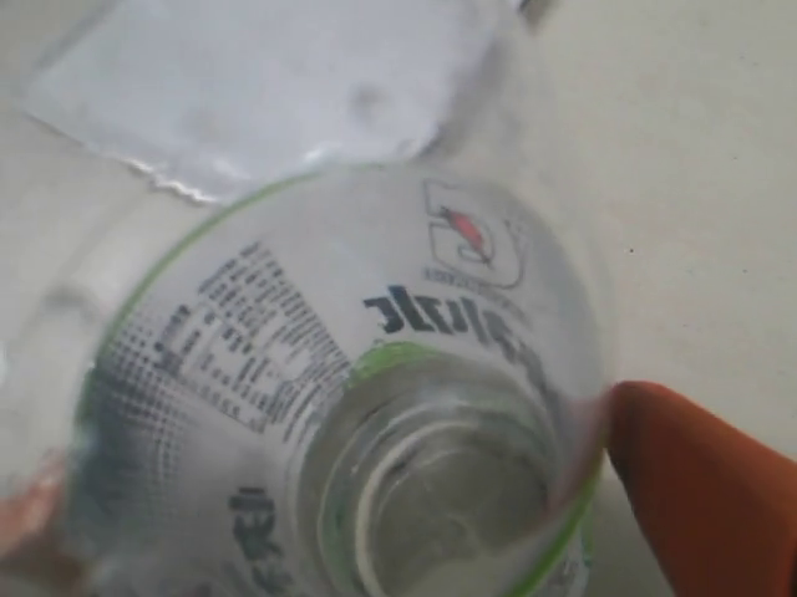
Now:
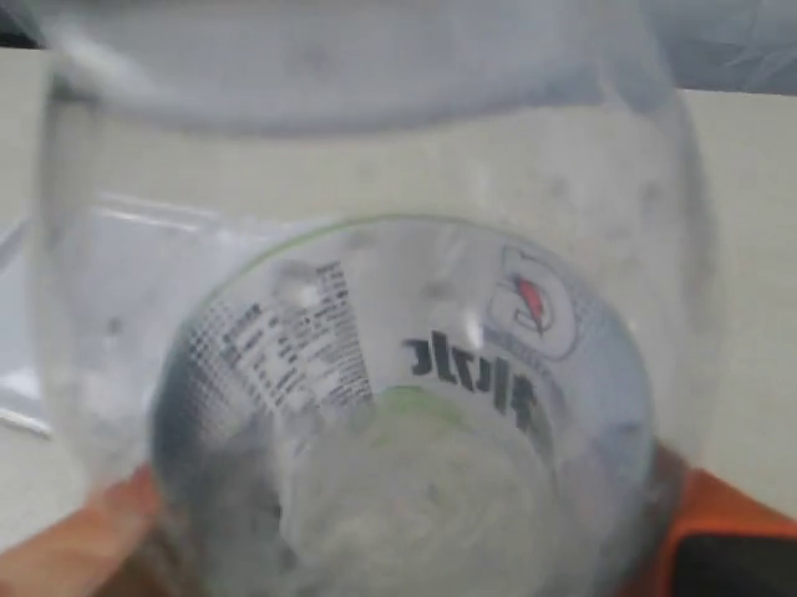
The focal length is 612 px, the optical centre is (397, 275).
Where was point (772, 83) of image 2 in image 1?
out of view
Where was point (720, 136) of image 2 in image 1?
out of view
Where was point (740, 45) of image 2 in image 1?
out of view
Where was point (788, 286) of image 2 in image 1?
out of view
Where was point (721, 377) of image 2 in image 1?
out of view
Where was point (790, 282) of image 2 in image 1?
out of view
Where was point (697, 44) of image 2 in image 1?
out of view
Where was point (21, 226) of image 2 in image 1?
out of view
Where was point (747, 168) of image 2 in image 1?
out of view
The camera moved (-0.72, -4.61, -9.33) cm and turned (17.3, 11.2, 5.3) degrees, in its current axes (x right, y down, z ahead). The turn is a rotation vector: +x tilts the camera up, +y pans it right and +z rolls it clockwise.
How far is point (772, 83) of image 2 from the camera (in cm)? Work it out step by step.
Same point in image 1: out of view, so can't triangulate
Depth by eye ≈ 51.3 cm
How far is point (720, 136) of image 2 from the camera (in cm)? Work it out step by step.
Same point in image 1: out of view, so can't triangulate
Depth by eye ≈ 45.3 cm
